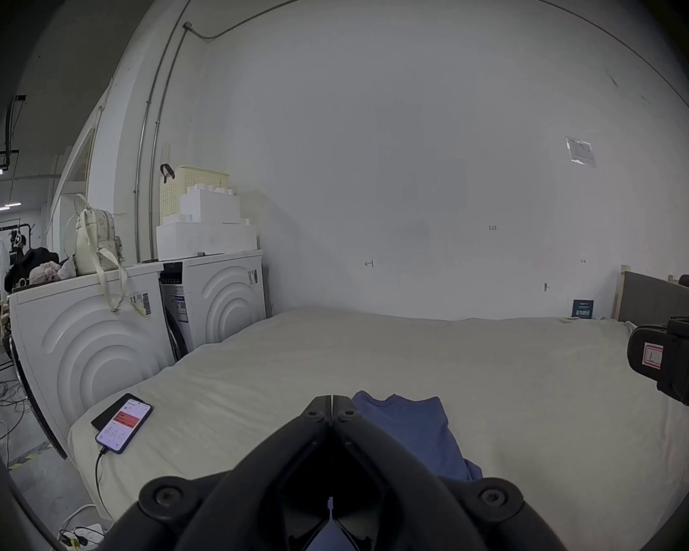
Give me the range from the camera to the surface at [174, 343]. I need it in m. Approximately 0.757 metres.
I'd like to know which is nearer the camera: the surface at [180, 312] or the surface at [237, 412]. The surface at [237, 412] is nearer the lens.
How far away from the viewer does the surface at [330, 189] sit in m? I'd estimate 1.255 metres.
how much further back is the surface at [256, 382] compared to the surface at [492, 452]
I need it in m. Estimated 0.253 metres.
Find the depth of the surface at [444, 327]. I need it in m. It's about 0.958 metres away.
